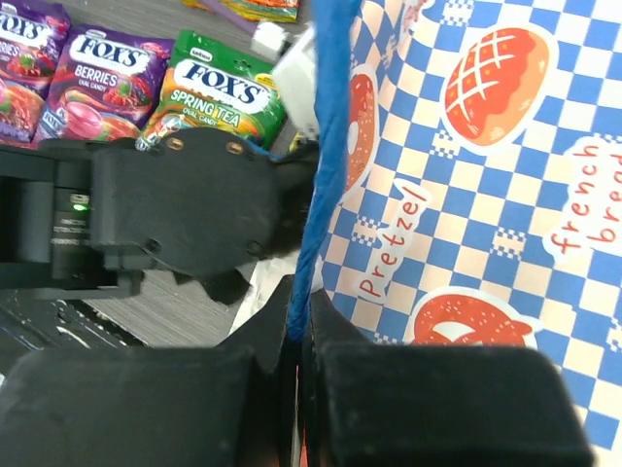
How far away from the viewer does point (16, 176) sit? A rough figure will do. 171 millimeters
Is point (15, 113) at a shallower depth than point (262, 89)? no
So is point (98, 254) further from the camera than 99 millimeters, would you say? yes
